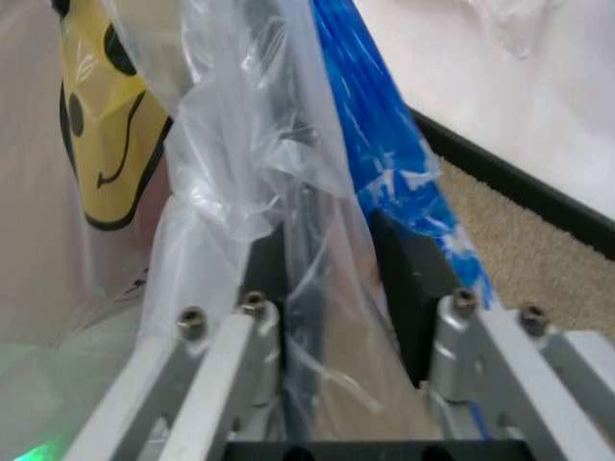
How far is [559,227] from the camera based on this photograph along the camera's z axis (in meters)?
0.484

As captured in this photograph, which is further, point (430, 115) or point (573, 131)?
point (430, 115)

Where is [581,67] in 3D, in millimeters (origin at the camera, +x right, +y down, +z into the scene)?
(320, -142, 357)

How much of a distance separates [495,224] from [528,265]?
66 millimetres

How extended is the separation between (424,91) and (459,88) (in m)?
0.060

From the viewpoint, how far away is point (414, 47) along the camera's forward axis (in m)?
0.485

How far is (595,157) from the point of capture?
1.312ft

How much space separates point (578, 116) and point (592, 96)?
24 millimetres

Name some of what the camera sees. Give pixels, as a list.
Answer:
- bag (220, 144)

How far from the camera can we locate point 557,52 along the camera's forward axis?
0.364 metres

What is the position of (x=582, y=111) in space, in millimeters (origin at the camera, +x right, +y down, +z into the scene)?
(343, -111, 380)

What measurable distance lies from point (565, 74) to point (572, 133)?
65mm

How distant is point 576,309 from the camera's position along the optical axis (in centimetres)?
44.3

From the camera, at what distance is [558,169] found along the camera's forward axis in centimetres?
44.1

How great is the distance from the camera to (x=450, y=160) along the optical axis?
1.830 ft

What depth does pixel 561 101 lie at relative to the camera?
0.390 metres

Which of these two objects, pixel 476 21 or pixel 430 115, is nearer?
pixel 476 21
